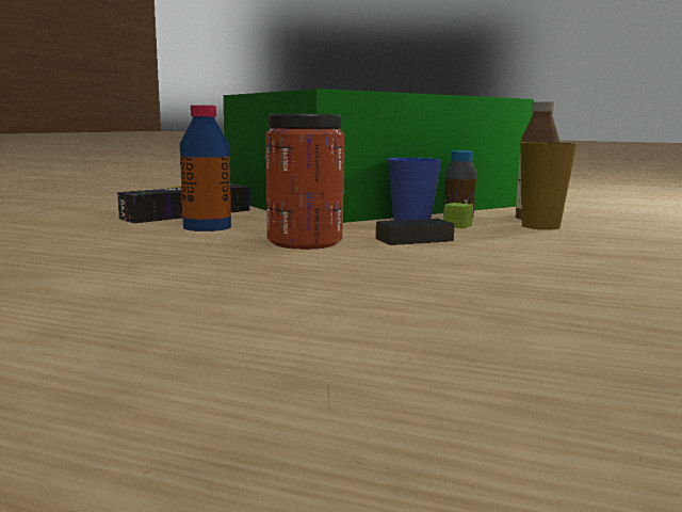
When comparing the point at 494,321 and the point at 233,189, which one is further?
the point at 233,189

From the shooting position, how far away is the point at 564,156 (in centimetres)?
73.8

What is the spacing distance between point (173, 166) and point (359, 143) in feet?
3.32

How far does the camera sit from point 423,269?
0.55m

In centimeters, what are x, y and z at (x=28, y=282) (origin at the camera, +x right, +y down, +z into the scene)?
(-25.6, 2.1, 49.0)

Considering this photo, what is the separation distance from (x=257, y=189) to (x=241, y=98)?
144 mm

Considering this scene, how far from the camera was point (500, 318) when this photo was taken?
16.42 inches

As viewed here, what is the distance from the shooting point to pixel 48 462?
0.23 meters

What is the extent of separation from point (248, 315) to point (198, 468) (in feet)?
0.62

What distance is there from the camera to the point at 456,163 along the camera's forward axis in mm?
838

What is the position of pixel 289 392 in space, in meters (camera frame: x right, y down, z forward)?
(-0.026, 0.068, 0.300)

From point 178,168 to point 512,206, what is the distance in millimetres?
991

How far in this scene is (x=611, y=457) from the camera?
245 millimetres

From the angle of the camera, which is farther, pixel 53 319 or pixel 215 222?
pixel 215 222

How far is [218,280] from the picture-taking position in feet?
1.66

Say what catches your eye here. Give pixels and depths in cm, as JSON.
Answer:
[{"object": "cube", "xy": [458, 214], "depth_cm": 76.5}, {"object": "bottle", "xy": [460, 179], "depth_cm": 83.5}, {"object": "block", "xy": [415, 232], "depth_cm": 66.3}, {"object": "cup", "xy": [545, 182], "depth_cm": 74.8}]

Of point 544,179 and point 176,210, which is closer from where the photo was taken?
point 544,179

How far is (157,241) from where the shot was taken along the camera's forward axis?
65.9cm
